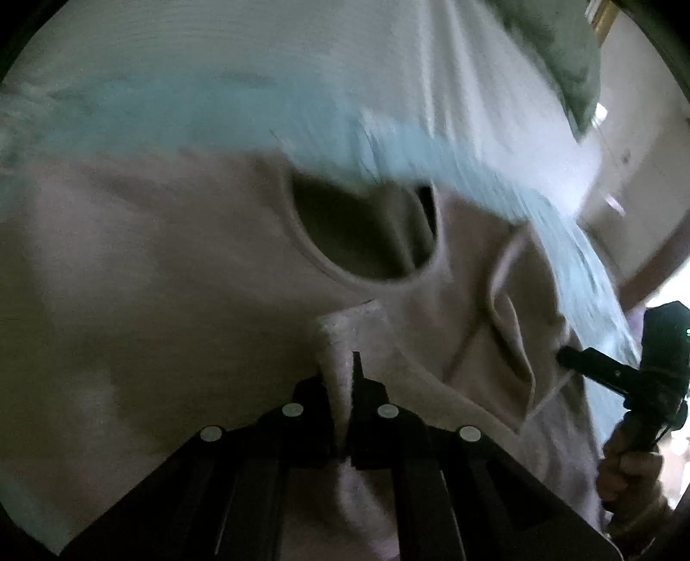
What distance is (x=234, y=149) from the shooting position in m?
0.187

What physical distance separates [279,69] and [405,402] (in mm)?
346

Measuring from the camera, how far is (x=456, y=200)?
0.271 metres

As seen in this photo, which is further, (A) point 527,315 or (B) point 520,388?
(A) point 527,315

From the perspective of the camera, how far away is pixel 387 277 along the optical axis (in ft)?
0.622

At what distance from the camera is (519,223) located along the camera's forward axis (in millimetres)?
296

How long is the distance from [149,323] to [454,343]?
0.201 meters

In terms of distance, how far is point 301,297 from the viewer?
156mm

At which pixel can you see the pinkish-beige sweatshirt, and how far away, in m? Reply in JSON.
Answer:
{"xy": [151, 281], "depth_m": 0.122}

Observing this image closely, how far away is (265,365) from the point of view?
0.432 feet

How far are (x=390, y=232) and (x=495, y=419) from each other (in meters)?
0.168

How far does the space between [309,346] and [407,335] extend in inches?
2.72

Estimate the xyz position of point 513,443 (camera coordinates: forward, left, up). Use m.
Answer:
(0.156, -0.140, -0.124)

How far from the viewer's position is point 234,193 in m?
0.171

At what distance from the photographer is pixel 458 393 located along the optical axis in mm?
163

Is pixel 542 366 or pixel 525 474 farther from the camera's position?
pixel 542 366

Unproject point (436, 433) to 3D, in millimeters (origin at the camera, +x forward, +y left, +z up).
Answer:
(69, -29, -43)

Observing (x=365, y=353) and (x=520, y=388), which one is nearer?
(x=365, y=353)
